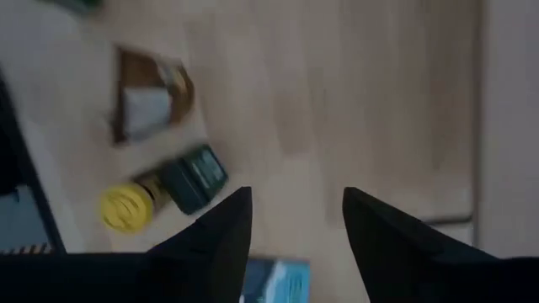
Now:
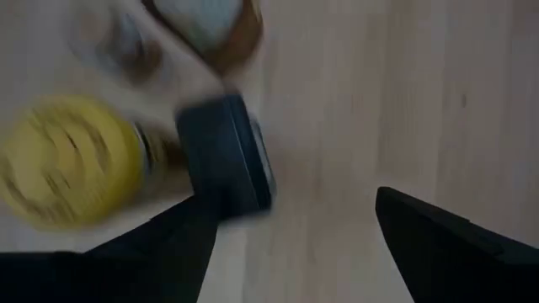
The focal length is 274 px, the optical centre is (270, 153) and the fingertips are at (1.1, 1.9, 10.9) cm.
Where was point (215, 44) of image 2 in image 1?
[165, 120]
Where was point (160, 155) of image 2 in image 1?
[156, 191]
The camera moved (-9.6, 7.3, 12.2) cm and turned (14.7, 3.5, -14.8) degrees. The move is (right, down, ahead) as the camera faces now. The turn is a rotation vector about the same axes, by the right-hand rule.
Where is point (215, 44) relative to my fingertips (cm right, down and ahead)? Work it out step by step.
In image 1: (165, 120)
Lens distortion: small
Corrected for the turn = (165, 120) rotated by (-14.7, -3.5, 14.8) degrees = (150, 162)
Parallax in y = 162 - 44 = 118 px
Pixels from centre = 162 - 153 = 9 px
Depth = (focal length × move down - pixels from centre × move ahead) / parallax = (274 × 7.3 - 9 × 12.2) / 118 = (2000.2 - 109.8) / 118 = 1890.4 / 118 = 16.0 cm
Right of the camera = (x - centre x) × depth / focal length = (215 - 270) × 16.0 / 274 = -3.2 cm
Down from the camera = (y - centre y) × depth / focal length = (44 - 153) × 16.0 / 274 = -6.4 cm
Offset = (right, down, depth) - fingertips = (-3.2, -6.4, 16.0) - (1.1, 1.9, 10.9) = (-4.3, -8.3, 5.1) cm
Between the fingers? no
